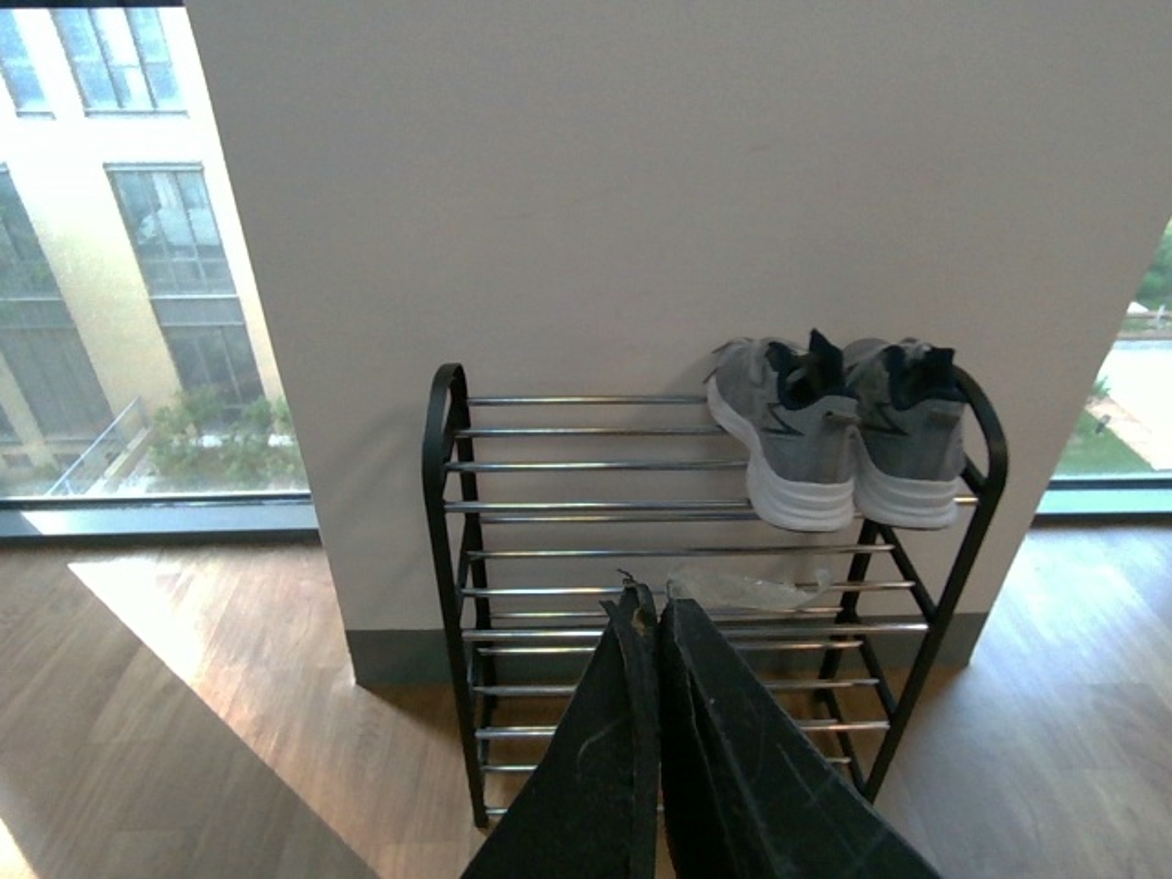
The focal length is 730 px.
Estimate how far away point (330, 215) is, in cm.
62.0
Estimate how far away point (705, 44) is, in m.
0.552
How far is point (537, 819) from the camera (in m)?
0.060
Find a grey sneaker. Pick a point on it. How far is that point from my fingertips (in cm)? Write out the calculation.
Where the fingertips would meet: pixel (649, 603), depth ≈ 10.2 cm
Grey sneaker: pixel (779, 398), depth ≈ 54.6 cm
Ahead = object depth - fingertip depth = 54.6 - 10.2 = 44.4 cm
Right of the fingertips ≈ 13.6 cm
Down from the fingertips ≈ -6.0 cm
Straight-line distance = √(ahead² + right² + down²) = √(44.4² + 13.6² + (-6.0)²) = 46.8 cm
